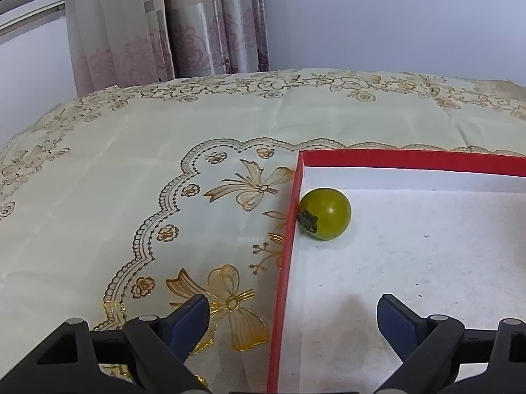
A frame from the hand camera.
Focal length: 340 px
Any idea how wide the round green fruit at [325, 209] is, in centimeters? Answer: I'd say 3.5 cm.
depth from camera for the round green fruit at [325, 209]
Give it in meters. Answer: 0.212 m or so.
